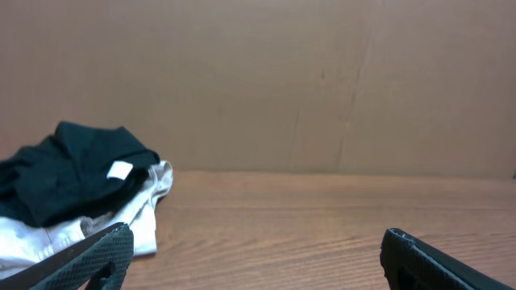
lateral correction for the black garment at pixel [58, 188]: Left.
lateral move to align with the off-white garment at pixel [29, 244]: Left: 265 millimeters.
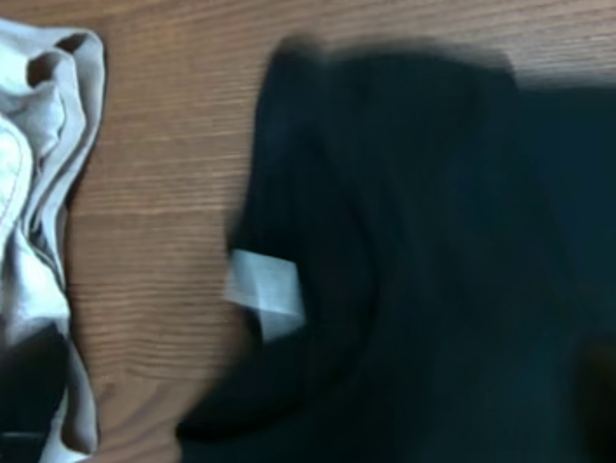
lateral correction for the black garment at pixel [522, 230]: Right.
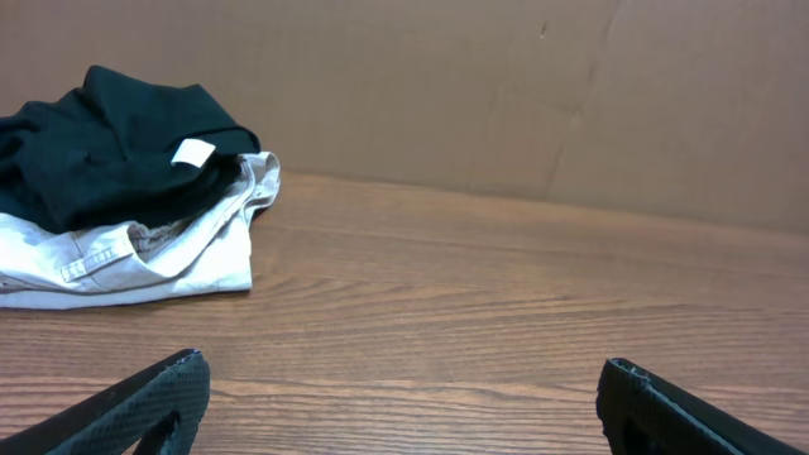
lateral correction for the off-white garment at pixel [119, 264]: Left.
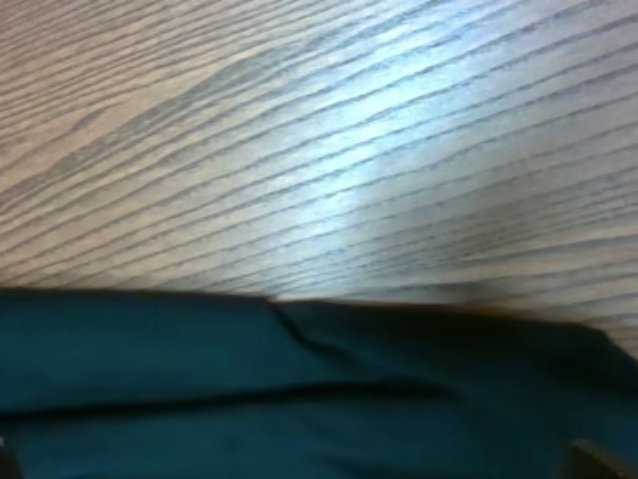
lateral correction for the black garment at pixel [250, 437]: Left.
